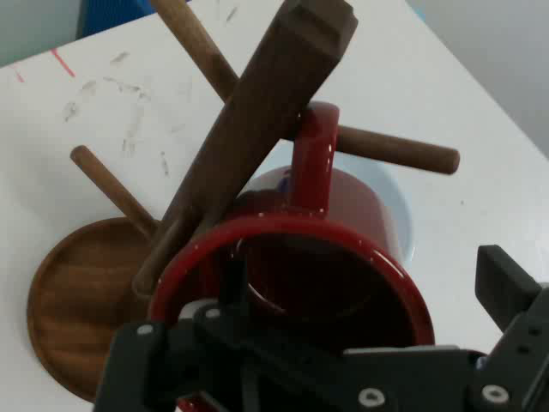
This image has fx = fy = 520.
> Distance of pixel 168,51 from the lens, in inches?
22.8
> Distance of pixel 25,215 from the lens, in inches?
16.8
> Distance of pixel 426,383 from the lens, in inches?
4.1
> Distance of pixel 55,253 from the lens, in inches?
16.1
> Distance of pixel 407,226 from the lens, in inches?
18.0
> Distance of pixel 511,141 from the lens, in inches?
31.5
